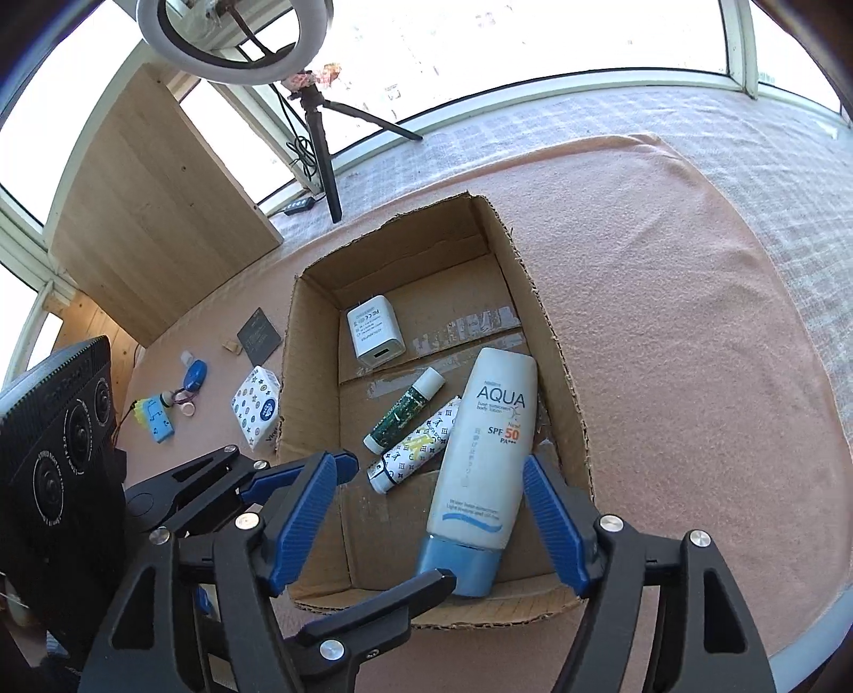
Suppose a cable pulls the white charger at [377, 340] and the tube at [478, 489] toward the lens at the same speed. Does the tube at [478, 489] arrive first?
yes
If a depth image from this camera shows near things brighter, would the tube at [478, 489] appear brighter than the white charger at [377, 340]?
yes
